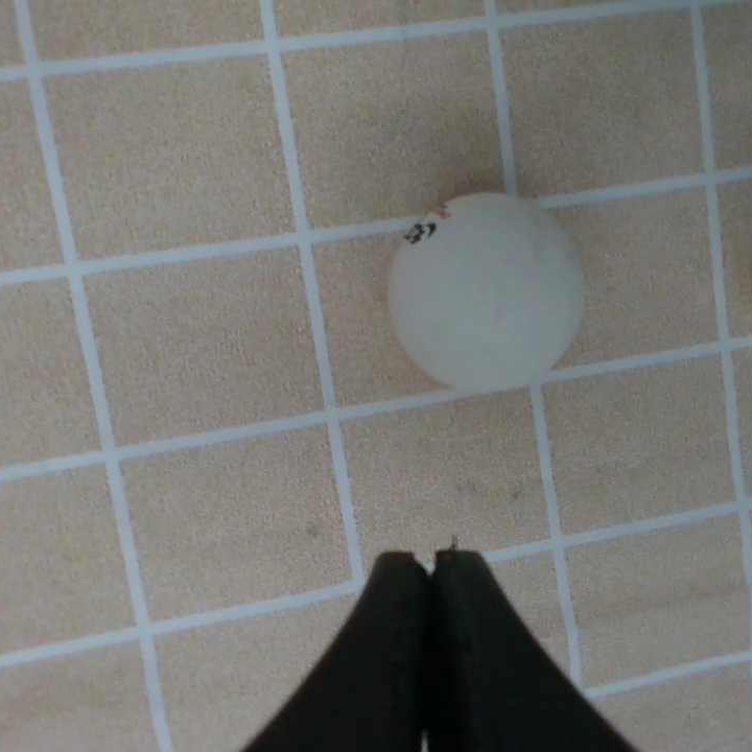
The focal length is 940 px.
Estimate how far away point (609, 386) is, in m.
0.218
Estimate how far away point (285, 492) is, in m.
0.206
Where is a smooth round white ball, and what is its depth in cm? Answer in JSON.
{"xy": [487, 294], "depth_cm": 17.3}
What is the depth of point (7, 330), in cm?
19.1
